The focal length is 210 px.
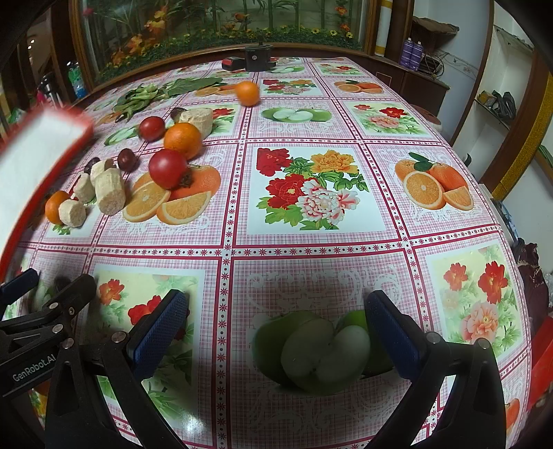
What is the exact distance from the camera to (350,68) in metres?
0.360

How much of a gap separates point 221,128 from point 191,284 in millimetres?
174

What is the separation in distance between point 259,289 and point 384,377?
88mm

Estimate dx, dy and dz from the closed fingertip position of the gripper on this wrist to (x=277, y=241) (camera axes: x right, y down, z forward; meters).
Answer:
(0.001, -0.029, 0.004)

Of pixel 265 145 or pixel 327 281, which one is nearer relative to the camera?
pixel 327 281

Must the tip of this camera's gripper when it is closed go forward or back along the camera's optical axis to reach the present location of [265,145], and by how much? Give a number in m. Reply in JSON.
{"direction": "forward", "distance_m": 0.063}

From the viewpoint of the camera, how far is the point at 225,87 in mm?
298

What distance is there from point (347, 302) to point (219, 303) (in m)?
0.072

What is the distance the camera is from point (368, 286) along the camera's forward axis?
11.3 cm

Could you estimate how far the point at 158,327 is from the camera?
7.6cm

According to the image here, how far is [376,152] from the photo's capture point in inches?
7.19

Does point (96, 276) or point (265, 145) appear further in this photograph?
point (265, 145)

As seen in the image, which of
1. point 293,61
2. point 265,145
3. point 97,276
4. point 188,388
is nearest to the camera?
point 188,388

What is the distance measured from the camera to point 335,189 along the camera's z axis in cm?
15.7

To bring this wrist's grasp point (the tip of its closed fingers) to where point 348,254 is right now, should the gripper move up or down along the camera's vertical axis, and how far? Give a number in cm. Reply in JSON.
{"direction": "up", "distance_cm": 2.1}

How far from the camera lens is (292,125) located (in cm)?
21.3

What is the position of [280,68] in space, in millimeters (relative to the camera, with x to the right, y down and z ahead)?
(12, -363, 375)

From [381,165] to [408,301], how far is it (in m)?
0.123

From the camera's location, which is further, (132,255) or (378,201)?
(378,201)

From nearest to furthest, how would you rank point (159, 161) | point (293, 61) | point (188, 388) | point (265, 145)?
point (188, 388) < point (159, 161) < point (265, 145) < point (293, 61)

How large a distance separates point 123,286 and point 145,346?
7.2 centimetres

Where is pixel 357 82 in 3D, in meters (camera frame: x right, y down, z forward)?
(0.154, -0.275, 0.303)

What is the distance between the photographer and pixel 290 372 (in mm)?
89

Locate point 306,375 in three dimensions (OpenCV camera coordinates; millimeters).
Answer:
(16, 73, 88)

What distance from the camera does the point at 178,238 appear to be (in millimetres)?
134

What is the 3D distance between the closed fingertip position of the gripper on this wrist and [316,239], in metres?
0.040

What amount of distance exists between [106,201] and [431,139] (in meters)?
0.346
